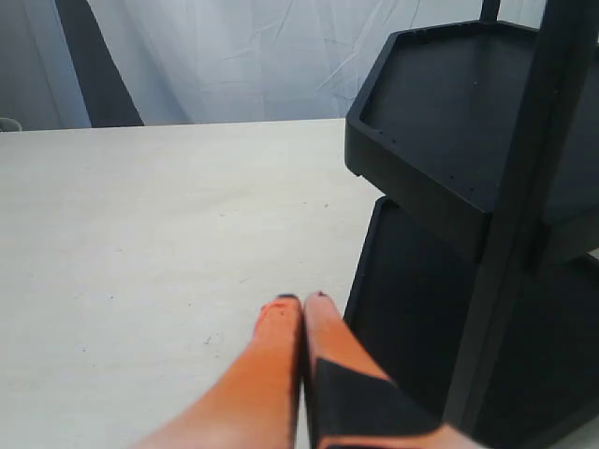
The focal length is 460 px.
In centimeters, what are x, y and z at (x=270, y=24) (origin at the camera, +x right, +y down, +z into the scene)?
(-4.3, -27.7, 71.6)

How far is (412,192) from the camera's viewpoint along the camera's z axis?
0.727ft

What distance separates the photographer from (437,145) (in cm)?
23.6

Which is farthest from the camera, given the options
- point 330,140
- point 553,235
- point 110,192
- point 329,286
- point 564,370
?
point 330,140

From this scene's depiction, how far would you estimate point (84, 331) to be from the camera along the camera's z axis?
360 millimetres

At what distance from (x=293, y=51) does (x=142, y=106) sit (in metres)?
0.268

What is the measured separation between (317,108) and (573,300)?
1.699 feet

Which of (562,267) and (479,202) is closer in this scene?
(479,202)

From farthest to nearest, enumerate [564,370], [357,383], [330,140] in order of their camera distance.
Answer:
[330,140], [564,370], [357,383]

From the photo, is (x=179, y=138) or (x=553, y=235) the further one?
(x=179, y=138)

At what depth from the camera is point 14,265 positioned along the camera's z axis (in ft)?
1.389

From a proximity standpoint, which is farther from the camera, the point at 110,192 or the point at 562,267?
the point at 110,192

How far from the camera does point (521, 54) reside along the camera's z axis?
0.344 meters

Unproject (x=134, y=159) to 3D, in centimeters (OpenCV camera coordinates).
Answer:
(-21.1, -5.7, 59.6)

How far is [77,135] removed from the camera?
65.7 centimetres

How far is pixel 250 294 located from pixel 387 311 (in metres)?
0.115

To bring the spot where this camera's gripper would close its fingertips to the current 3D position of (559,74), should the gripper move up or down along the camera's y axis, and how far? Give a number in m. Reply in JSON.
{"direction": "up", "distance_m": 0.071}

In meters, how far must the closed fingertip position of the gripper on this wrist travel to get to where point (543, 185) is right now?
0.098

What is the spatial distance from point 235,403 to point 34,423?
0.298 meters

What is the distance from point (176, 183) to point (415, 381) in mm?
351

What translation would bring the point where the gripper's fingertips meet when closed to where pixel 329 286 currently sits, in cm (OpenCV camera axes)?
(2.6, 4.0, 28.1)

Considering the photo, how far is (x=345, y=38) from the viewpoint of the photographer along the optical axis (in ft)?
2.419

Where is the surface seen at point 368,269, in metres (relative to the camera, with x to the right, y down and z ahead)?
(0.062, 0.059, 0.407)

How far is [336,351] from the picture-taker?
0.086 metres

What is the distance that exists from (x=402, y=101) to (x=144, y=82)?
0.581 m

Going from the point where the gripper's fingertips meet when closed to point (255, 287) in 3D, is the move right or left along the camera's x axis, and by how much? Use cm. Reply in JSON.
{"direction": "left", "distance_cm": 3.9}

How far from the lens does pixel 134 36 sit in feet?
2.351
